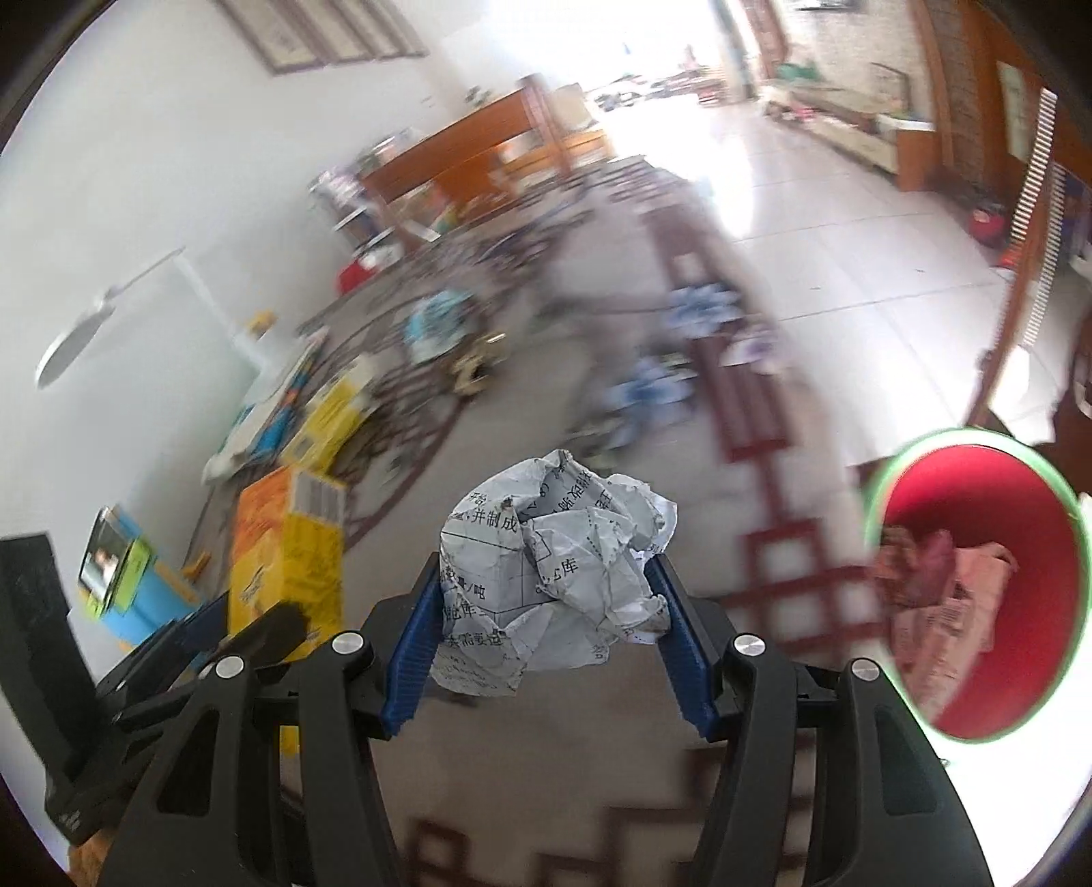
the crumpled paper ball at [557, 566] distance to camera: 0.097 meters
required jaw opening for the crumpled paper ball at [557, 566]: 0.052 meters
